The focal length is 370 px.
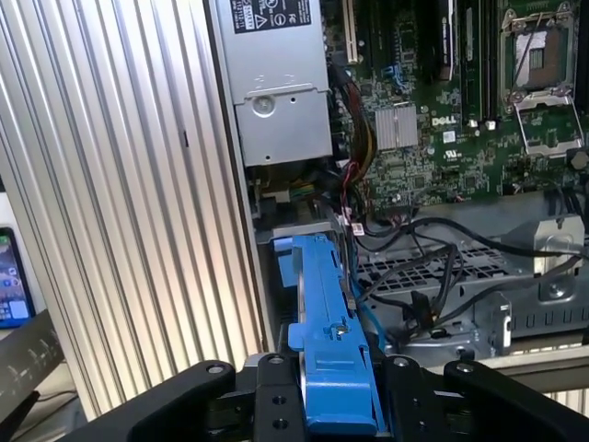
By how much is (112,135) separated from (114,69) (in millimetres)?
74

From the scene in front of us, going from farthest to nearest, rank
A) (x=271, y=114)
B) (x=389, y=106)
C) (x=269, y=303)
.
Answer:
(x=389, y=106) → (x=269, y=303) → (x=271, y=114)

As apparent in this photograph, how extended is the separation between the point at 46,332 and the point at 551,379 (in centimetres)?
62.1

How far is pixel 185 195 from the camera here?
0.442m

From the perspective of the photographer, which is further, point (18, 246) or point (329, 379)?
point (18, 246)

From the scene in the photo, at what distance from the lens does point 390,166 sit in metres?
0.416

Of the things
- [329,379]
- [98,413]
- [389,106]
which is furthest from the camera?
[98,413]

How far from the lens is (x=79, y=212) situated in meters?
0.453

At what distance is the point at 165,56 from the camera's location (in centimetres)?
40.2

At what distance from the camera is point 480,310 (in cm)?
33.9

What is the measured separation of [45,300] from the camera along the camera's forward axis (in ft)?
1.580

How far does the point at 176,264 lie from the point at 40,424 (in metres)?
0.374

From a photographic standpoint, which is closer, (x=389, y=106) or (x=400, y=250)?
(x=389, y=106)

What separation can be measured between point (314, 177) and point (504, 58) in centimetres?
24.4

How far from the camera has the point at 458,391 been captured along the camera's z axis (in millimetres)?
109

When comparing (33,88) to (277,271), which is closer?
(277,271)

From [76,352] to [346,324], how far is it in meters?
0.491

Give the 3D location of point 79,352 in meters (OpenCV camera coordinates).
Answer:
(-0.291, 0.171, 0.488)

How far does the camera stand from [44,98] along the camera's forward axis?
41.0 centimetres

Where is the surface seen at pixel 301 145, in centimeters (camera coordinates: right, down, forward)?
(0.5, -5.8, 26.4)

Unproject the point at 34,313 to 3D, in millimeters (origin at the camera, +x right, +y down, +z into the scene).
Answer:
(-426, 143, 590)

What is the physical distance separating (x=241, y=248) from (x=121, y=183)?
0.165m

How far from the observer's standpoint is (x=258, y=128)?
0.858 feet
